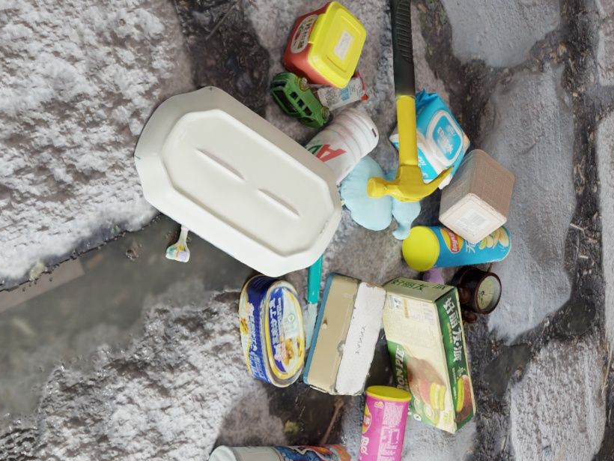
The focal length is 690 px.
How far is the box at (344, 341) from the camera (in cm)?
99.7
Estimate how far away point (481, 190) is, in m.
1.047
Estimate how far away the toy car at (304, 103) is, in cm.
89.5
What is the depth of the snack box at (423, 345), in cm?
109.2
